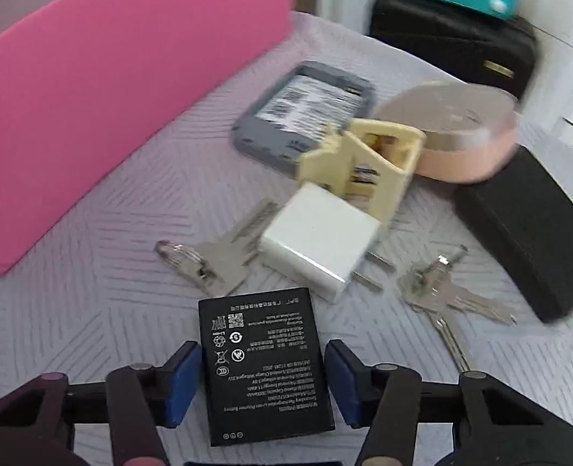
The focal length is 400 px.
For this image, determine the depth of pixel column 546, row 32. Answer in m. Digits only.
0.692
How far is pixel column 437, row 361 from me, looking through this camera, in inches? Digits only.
6.1
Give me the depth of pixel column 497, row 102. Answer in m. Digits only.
0.181
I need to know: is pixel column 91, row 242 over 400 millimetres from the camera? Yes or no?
no
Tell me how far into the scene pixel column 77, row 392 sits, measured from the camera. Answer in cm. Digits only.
7.9
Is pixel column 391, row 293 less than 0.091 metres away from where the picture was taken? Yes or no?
no
